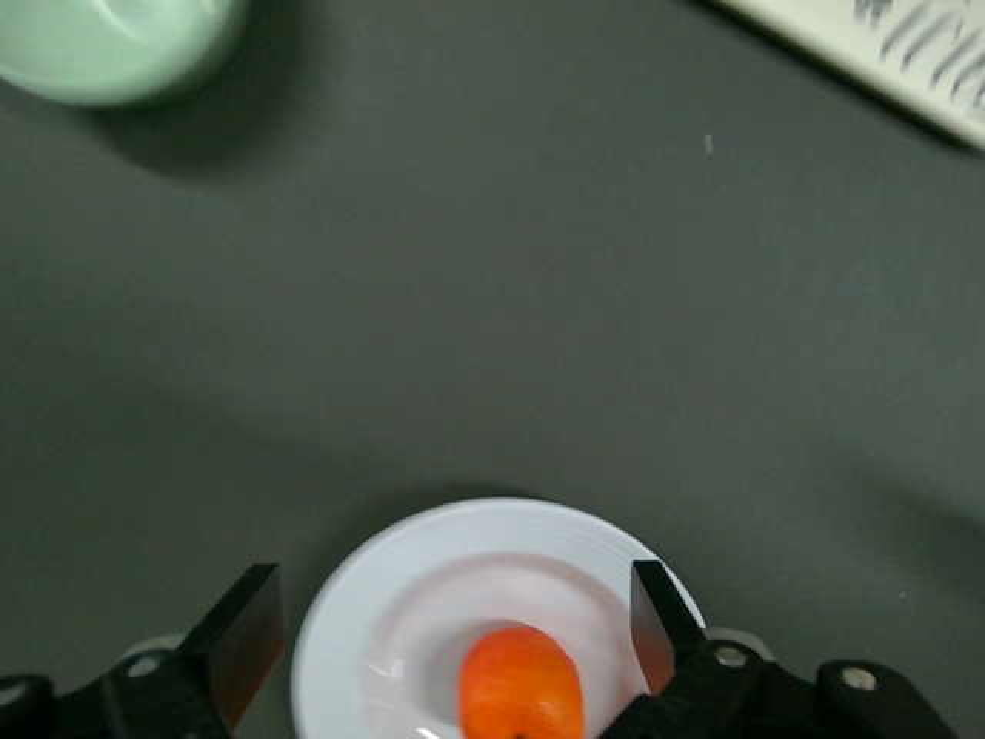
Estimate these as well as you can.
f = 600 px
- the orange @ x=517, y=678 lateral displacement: 2.0 cm right
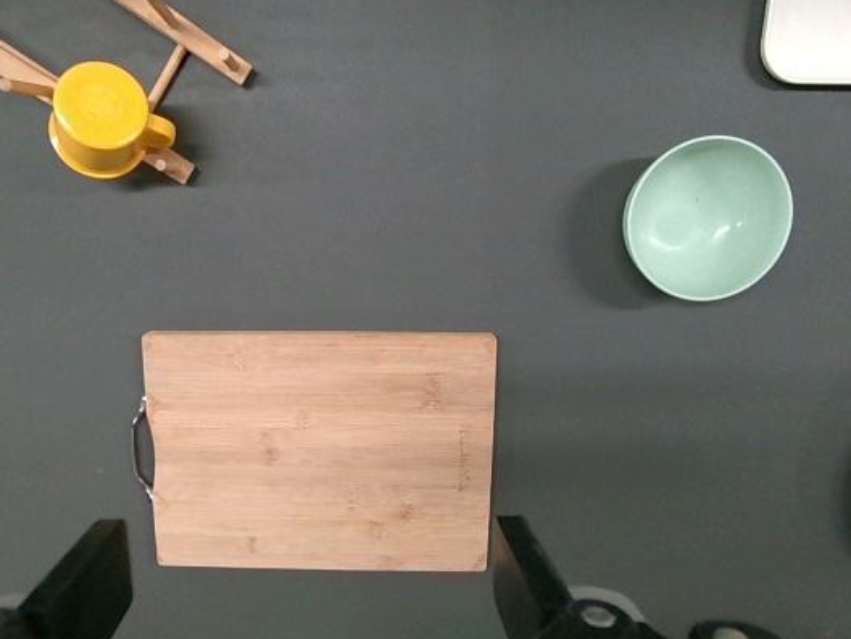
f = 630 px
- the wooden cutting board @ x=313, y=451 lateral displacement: 2.8 cm left
